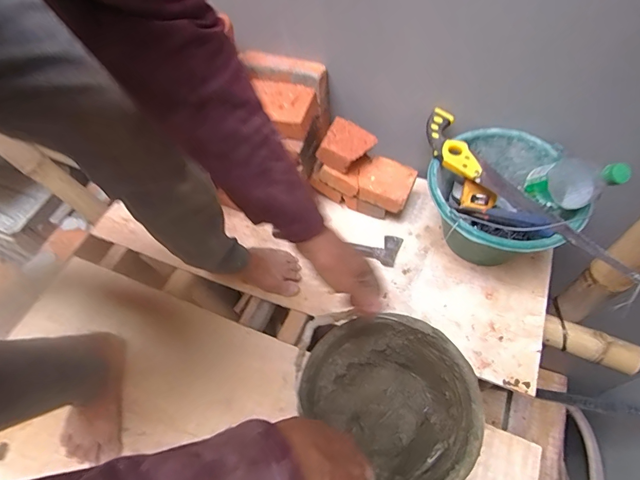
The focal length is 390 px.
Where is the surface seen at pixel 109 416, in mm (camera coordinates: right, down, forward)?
(-368, 310, 692)

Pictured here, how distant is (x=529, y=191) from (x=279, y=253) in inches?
19.68

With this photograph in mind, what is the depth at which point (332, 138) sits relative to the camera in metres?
0.786

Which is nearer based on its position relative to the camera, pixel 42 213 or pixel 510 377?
pixel 510 377

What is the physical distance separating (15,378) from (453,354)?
585 millimetres

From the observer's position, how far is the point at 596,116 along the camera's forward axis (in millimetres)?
632

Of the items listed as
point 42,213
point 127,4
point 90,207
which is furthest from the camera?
point 42,213

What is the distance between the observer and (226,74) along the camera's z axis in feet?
1.032

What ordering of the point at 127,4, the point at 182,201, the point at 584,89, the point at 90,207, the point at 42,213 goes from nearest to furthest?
the point at 127,4 → the point at 182,201 → the point at 584,89 → the point at 90,207 → the point at 42,213

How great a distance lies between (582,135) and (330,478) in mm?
697

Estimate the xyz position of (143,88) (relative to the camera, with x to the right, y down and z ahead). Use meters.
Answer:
(-0.132, -0.114, 0.297)

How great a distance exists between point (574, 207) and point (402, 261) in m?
0.329

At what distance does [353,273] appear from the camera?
0.416 meters

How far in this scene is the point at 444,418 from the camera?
22.91 inches

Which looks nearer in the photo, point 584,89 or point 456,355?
point 456,355

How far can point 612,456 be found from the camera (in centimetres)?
135.9

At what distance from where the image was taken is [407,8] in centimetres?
61.0

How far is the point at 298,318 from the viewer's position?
0.785m

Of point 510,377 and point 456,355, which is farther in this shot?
point 510,377

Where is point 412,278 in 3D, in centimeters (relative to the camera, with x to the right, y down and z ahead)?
(19.4, 8.0, 79.9)

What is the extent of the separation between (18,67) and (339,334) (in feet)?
1.579

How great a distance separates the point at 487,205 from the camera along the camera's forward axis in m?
0.726

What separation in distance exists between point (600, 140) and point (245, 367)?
2.472 ft
